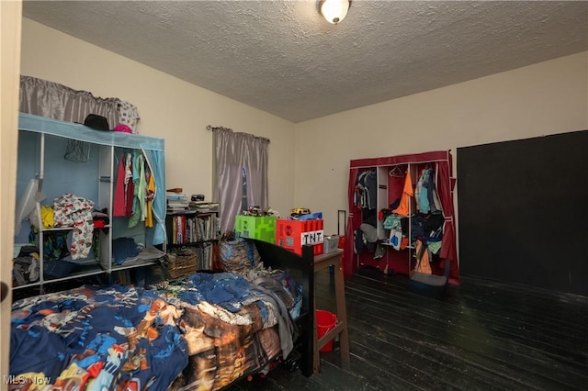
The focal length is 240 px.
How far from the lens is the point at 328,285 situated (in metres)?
3.36

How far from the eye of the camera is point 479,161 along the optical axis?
11.1 feet

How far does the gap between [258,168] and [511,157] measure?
12.3 ft

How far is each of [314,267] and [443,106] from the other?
347 cm

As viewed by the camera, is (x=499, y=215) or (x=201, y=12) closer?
(x=201, y=12)

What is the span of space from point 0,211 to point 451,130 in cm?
439

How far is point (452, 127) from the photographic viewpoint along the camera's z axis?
357 cm

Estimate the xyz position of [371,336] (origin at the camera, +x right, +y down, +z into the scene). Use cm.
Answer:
(70, 126, 216)

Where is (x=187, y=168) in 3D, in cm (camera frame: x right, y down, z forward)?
(-154, -39, 351)

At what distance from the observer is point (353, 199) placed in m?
4.09

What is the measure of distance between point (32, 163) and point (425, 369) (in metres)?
3.69

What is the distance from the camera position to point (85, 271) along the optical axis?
7.14 ft

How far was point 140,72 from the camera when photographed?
2.98 metres

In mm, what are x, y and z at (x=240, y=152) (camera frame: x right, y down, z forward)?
(-922, -733, 4133)

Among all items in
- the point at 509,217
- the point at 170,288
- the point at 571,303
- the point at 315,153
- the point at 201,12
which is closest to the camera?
the point at 170,288

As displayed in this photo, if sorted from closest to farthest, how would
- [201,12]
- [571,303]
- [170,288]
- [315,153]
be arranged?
1. [170,288]
2. [201,12]
3. [571,303]
4. [315,153]

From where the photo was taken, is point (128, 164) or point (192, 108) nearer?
point (128, 164)

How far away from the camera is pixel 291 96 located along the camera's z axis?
3.96 m

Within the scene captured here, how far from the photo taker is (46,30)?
2.33 metres

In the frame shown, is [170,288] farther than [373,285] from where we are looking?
No

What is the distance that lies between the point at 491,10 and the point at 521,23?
1.46 ft

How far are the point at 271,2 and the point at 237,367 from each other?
261cm

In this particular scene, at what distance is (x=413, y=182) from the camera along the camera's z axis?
12.2 feet
